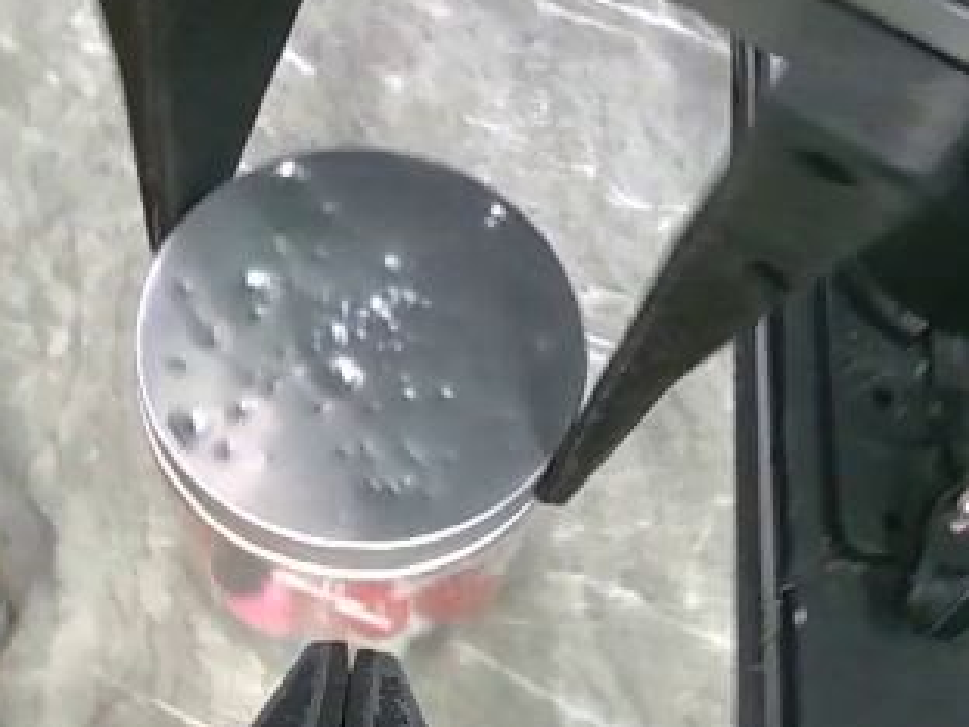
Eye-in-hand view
Determine the physical width of the silver lid. Report lengths in metres. Round it.
Answer: 0.08
How far away from the viewer does the silver lid sit? Report lengths in metres. Round it.
Answer: 0.23
